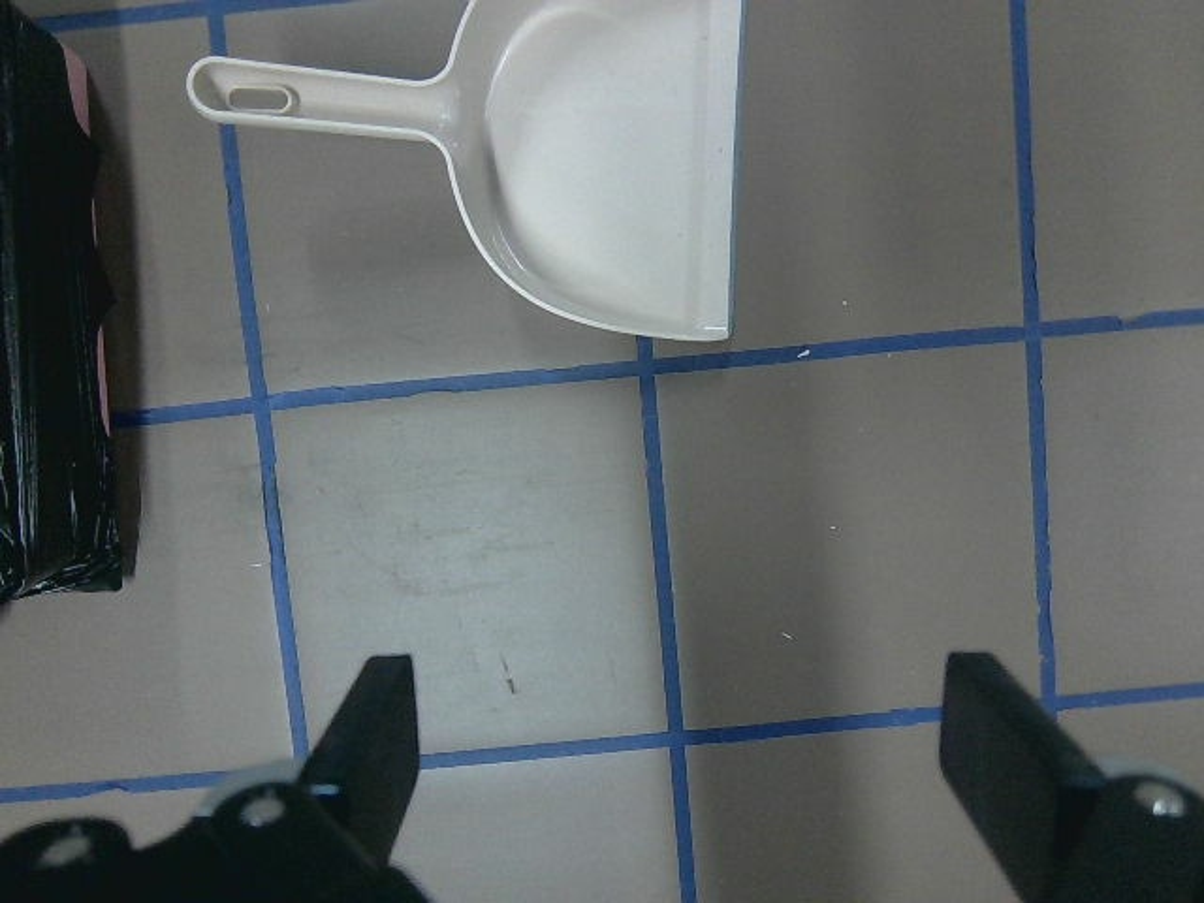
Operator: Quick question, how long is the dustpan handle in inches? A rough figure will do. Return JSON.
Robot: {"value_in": 5}
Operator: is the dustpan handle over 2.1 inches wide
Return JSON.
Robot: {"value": false}
